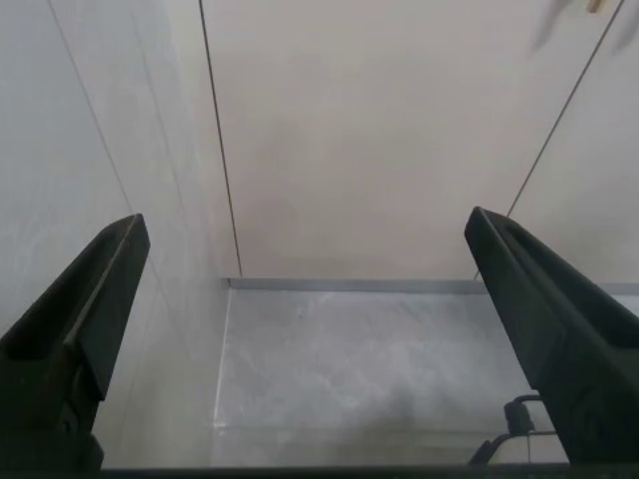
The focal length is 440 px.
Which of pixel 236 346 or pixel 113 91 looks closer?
pixel 113 91

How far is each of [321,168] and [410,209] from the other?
150 mm

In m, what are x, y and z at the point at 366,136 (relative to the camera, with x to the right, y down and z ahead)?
(0.052, -0.117, 0.504)

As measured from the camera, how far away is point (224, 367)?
2.373 feet

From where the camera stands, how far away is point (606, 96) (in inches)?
19.50

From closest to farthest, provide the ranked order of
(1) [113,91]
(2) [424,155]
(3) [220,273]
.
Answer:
(1) [113,91] → (2) [424,155] → (3) [220,273]

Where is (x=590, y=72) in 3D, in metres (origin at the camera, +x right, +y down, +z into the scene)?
(0.275, -0.171, 0.471)

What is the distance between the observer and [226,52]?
405 millimetres

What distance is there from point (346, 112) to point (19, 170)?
35.4 cm

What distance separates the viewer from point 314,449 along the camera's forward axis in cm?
65.9

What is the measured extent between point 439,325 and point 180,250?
0.541 metres

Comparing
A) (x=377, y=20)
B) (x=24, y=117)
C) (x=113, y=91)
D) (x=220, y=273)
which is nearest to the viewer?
(x=24, y=117)

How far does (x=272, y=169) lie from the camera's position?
1.743 feet

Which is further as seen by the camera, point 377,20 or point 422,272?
point 422,272

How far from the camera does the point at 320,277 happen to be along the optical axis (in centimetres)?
72.5

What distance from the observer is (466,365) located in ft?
2.522

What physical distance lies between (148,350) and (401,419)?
0.481 m

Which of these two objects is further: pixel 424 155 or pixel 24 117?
pixel 424 155

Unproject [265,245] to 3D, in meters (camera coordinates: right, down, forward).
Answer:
(-0.082, 0.009, 0.652)

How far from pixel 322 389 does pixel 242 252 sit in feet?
0.875

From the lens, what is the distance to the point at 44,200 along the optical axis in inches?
7.65

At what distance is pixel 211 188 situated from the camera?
1.781 feet

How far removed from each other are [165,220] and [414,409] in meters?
0.528
